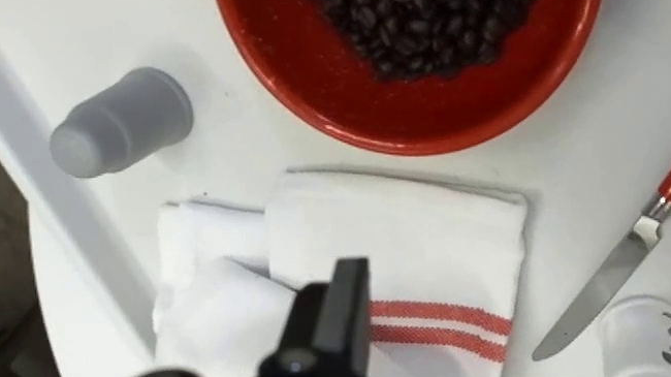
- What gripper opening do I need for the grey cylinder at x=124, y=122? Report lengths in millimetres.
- 40 millimetres
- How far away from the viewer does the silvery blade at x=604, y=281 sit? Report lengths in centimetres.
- 40.2 centimetres
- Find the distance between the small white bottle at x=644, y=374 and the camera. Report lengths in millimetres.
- 364 millimetres
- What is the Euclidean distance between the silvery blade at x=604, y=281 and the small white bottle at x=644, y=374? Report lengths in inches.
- 2.2 inches
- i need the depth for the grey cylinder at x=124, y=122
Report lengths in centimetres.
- 38.4 centimetres
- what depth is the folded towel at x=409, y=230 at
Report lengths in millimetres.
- 407 millimetres
